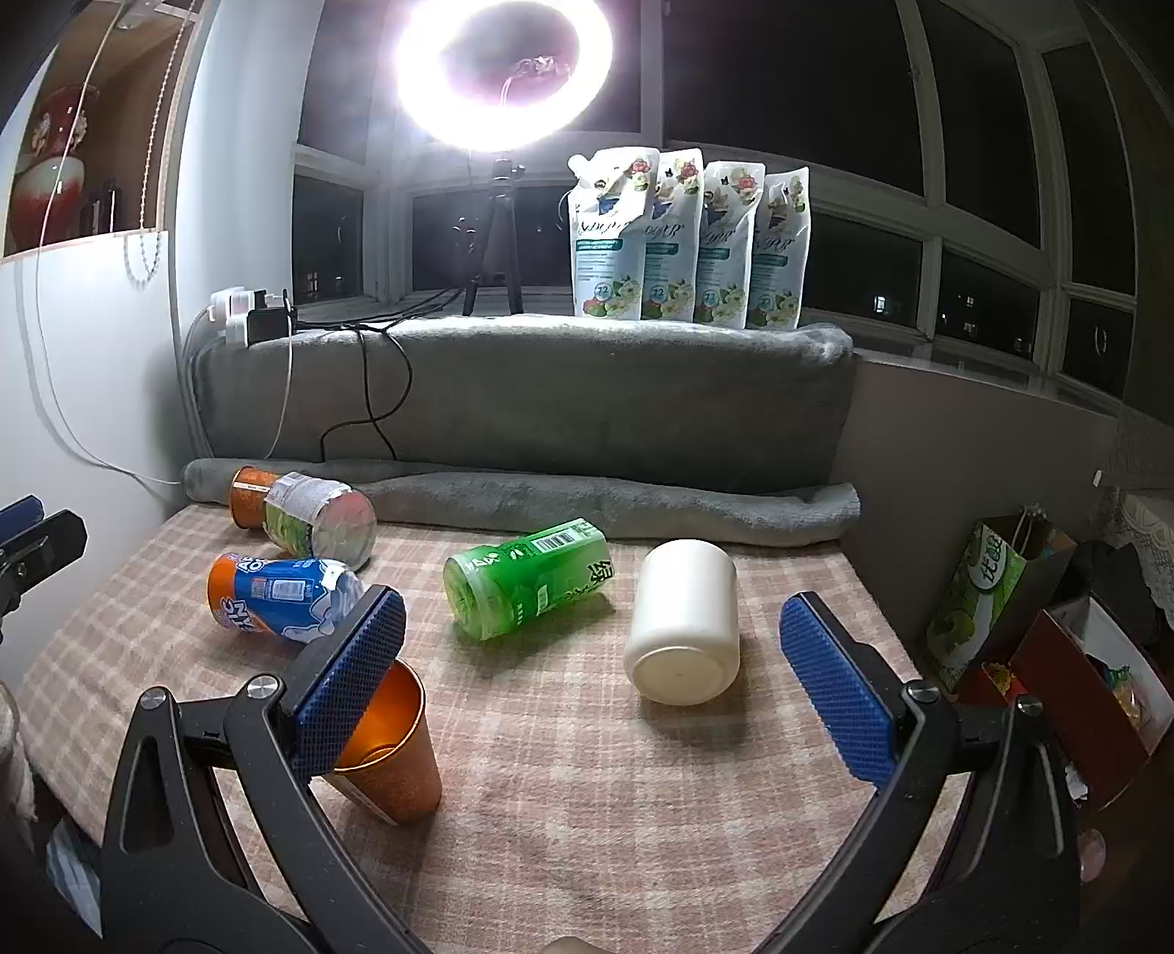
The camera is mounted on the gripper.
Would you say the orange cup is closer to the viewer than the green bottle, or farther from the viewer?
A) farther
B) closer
B) closer
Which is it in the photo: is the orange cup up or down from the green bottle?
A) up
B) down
B) down
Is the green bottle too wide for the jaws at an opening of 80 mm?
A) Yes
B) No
B) No
